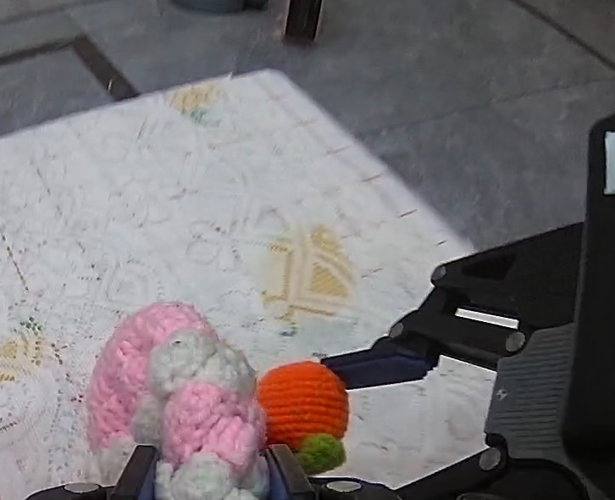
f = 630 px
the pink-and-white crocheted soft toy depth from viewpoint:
13 centimeters
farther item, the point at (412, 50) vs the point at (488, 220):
The point at (412, 50)
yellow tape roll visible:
Nope
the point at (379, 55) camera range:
166 centimeters
